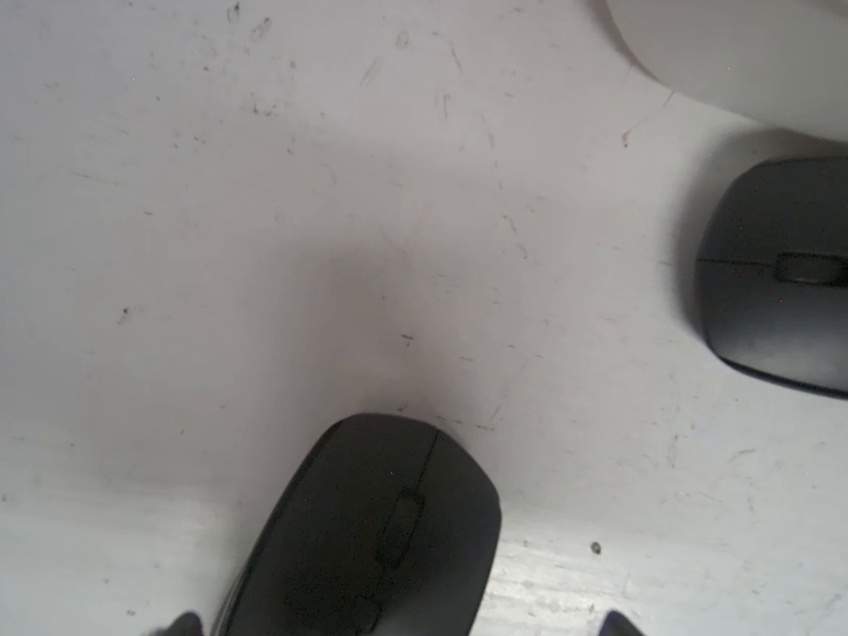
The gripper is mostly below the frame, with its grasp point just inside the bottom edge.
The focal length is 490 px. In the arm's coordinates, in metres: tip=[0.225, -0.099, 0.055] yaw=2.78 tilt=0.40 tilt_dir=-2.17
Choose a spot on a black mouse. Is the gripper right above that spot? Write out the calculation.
Black mouse: pixel (352, 611)
Spot straight below the gripper: (388, 581)
Gap right in the image ≈ -0.009 m
Gap up in the image ≈ -0.005 m
Image right, in the arm's axes = (cos(yaw), sin(yaw)) = (cos(2.78), sin(2.78)) = (-0.935, 0.354)
Image up, in the arm's axes = (-sin(yaw), cos(yaw)) = (-0.354, -0.935)
Move = gap right × image right + gap up × image up = -0.009 × (-0.935, 0.354) + (-0.005) × (-0.354, -0.935) = (0.010, 0.001) m
New position = tip + move = (0.225, -0.099) + (0.010, 0.001) = (0.235, -0.098) m
Length of the move = √(0.010² + 0.001²) = 0.010 m
Lined up (within 0.02 m)? 0.010 < 0.02, so yes
